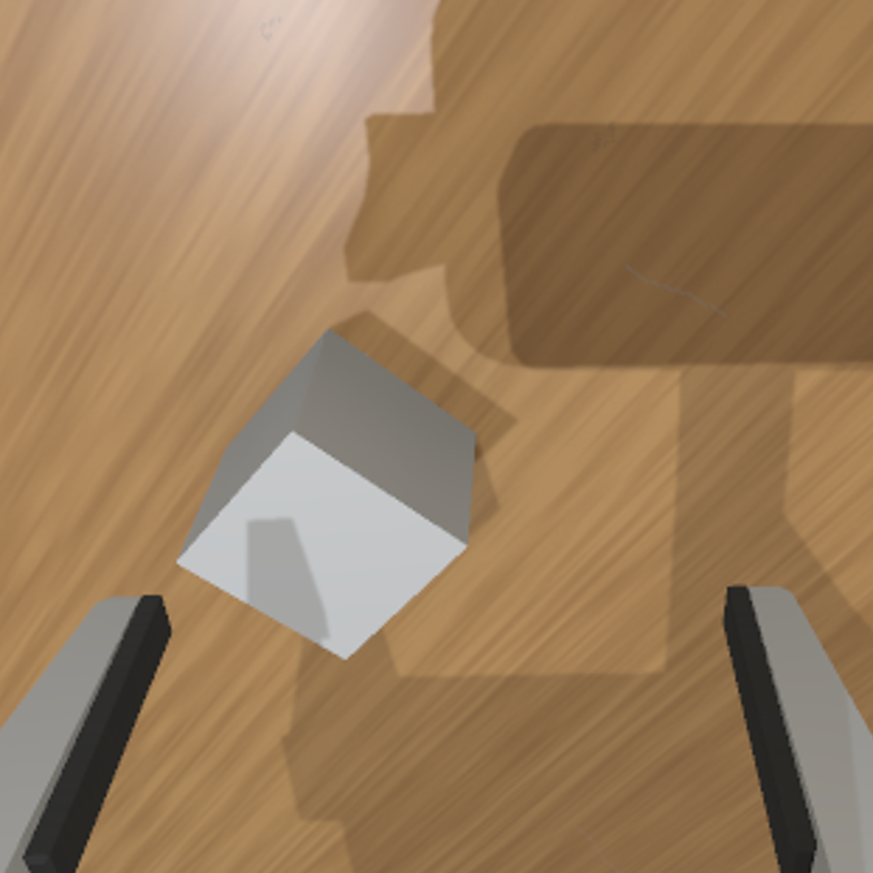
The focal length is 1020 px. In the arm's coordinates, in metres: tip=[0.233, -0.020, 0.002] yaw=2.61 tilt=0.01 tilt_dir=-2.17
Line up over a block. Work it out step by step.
Block: at (335, 501)
Spot straight below the gripper: (473, 308)
Gap right in the picture ≈ -0.020 m
Gap up in the picture ≈ -0.017 m
Picture right, in the arm's axes = (cos(yaw), sin(yaw)) = (cos(2.61), sin(2.61)) = (-0.862, 0.507)
Picture up, in the arm's axes = (-sin(yaw), cos(yaw)) = (-0.507, -0.862)
Move = gap right * picture right + gap up * picture up = -0.020 * (-0.862, 0.507) + (-0.017) * (-0.507, -0.862) = (0.026, 0.005) m
New position = tip + move = (0.233, -0.020) + (0.026, 0.005) = (0.259, -0.015) m
Length of the move = sqrt(0.026^2 + 0.005^2) = 0.026 m
Lined up before the move (within 0.02 m)? 0.026 >= 0.02, so no
